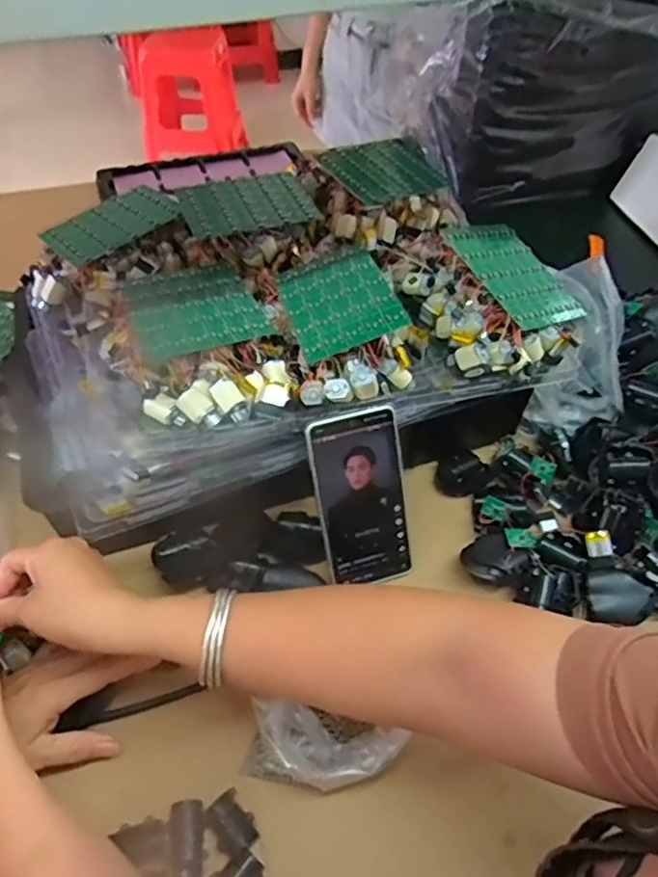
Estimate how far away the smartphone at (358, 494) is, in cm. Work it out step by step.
Edge pixels: (348, 412), (376, 582)
True size across the line of sight ~ 14.9 cm
Size in pixels = sqrt((376 - 348)**2 + (582 - 412)**2) = 172 px
Focal length ~ 620 px
Depth = focal length * true size / size in pixels = 620 * 14.9 / 172 = 53.7 cm
